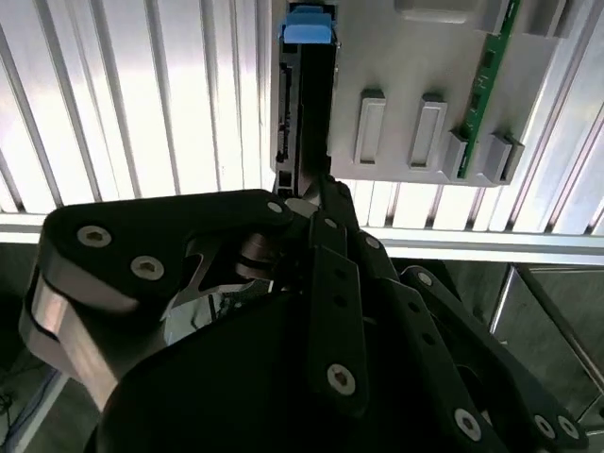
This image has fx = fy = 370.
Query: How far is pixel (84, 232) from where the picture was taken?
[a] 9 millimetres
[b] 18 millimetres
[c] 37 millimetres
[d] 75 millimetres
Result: d
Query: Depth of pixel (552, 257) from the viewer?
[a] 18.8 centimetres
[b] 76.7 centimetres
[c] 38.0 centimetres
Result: c
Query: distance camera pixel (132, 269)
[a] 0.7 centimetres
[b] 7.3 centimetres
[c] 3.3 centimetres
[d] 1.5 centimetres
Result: b
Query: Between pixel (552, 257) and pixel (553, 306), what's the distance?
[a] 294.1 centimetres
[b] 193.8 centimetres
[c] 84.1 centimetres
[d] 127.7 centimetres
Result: c
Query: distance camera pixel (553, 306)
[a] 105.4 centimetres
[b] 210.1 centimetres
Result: a
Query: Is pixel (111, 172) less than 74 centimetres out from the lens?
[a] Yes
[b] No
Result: a
